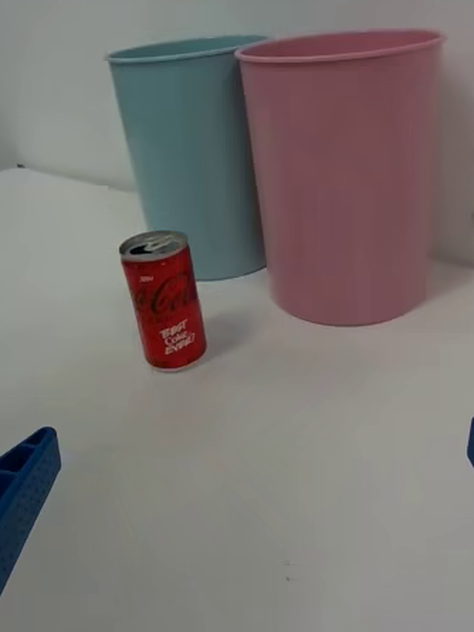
### From this vantage point, how far off is the can at pixel (162,301)?
~417 mm

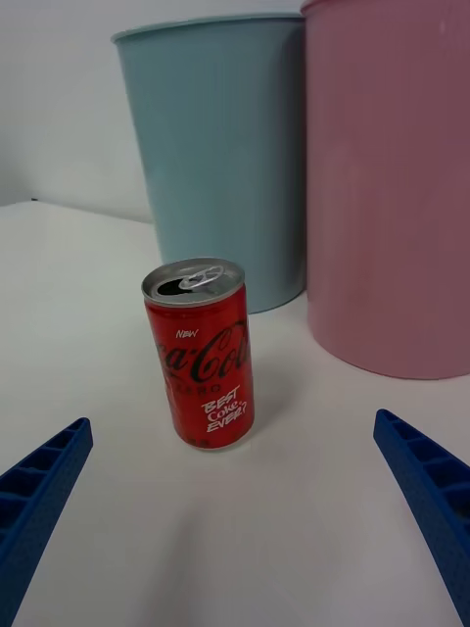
### From this vantage point, how far off is the can at pixel (202,350)?
~186 mm

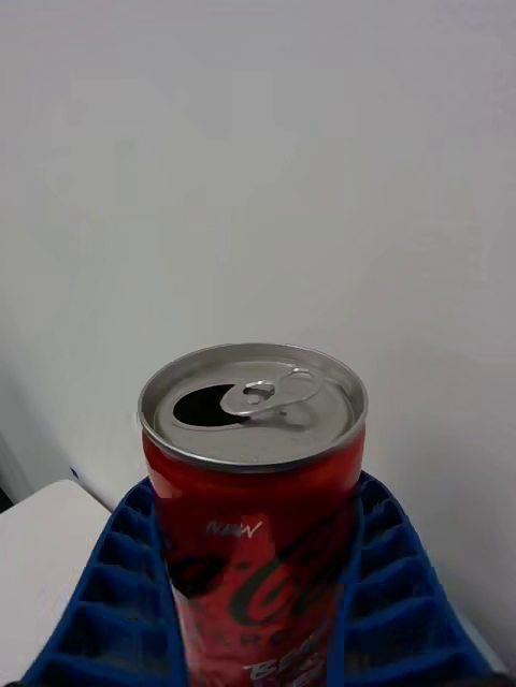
### From this vantage point, how far off is pixel (450,461)?
~186 mm

